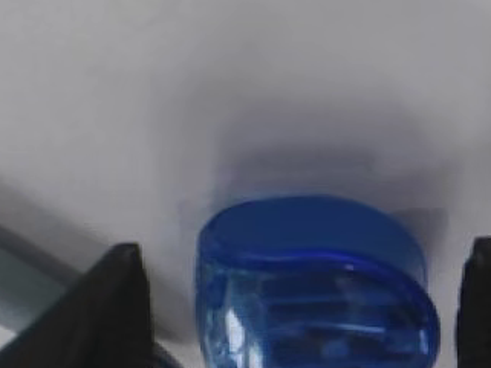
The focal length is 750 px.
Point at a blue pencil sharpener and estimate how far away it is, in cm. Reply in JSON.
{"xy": [314, 309], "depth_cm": 12.1}
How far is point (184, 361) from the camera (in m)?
0.15
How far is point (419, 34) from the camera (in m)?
0.12
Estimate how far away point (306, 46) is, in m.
0.12
